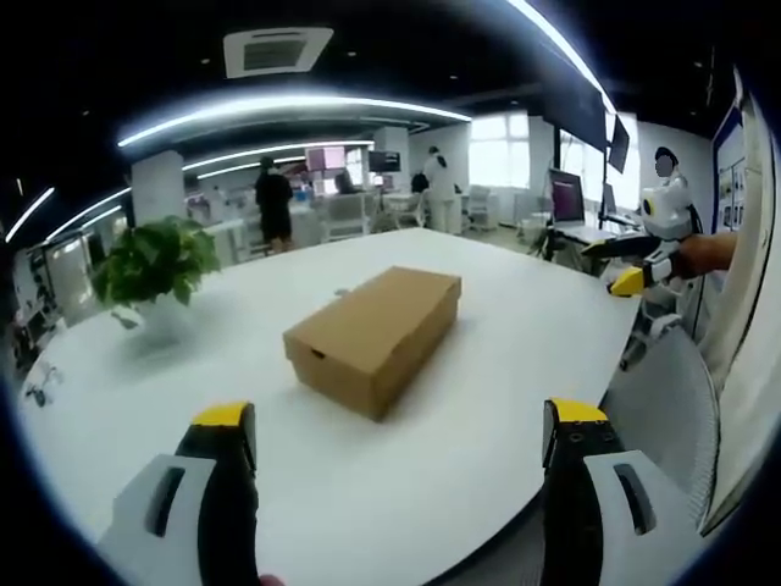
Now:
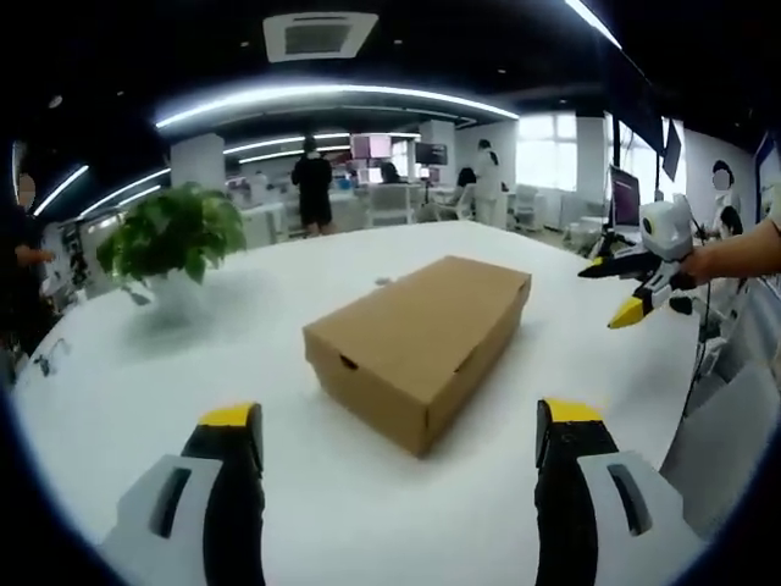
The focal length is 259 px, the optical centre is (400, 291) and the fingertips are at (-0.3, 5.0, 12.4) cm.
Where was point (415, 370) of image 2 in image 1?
[365, 352]
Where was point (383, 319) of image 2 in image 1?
[341, 322]
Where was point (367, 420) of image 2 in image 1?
[336, 399]
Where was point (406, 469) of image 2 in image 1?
[368, 432]
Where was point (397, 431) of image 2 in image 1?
[357, 403]
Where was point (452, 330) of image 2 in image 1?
[391, 325]
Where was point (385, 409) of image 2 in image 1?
[346, 385]
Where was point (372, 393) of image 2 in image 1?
[336, 375]
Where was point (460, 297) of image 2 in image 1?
[399, 300]
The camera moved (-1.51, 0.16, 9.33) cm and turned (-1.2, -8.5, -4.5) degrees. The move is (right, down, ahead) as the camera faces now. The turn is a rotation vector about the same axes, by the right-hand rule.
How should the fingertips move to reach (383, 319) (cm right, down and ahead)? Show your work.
Same point in image 1: (341, 322)
Lens distortion: small
With the camera's turn undone = (341, 322) rotated by (1.2, 8.5, 4.5) degrees = (378, 313)
Parallax in y = 313 - 319 = -6 px, too small to triangulate
Depth ≈ 26.4 cm
Right of the camera = (x - centre x) · depth / focal length = (383 - 400) · 26.4 / 259 = -1.7 cm
Down from the camera = (y - centre y) · depth / focal length = (319 - 291) · 26.4 / 259 = 2.9 cm
Offset = (right, down, depth) - fingertips = (-1.7, 2.9, 26.4) - (-0.3, 5.0, 12.4) = (-1.4, -2.1, 14.0) cm
Is that point where the fingertips would close? no
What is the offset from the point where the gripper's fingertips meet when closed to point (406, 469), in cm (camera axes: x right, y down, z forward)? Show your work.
Same point in image 1: (368, 432)
Lens distortion: too large to triangulate
Depth ≈ 19.4 cm
Right of the camera ≈ 0.6 cm
Down from the camera ≈ 16.2 cm
Offset = (right, down, depth) - fingertips = (0.6, 16.2, 19.4) - (-0.3, 5.0, 12.4) = (0.9, 11.2, 7.0) cm
Is that point where the fingertips would close? no
